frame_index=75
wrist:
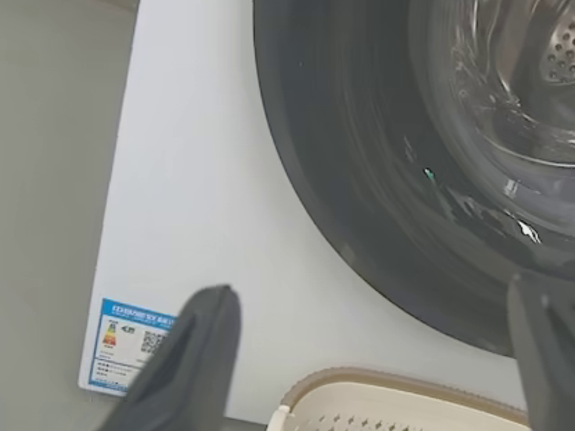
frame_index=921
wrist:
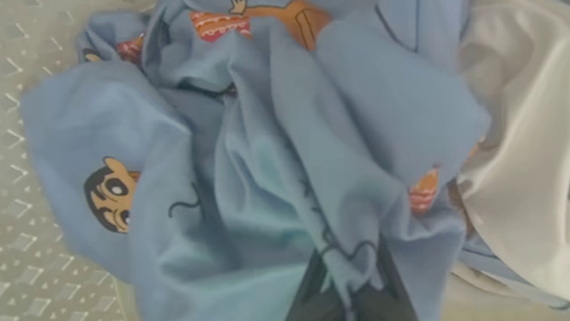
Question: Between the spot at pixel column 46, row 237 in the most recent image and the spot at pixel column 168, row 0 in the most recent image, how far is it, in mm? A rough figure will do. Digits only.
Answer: 96

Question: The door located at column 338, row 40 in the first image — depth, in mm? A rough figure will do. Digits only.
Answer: 367

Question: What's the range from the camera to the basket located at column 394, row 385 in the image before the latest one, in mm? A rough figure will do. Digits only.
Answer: 552

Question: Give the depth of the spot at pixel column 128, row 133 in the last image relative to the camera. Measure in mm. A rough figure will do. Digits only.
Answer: 149

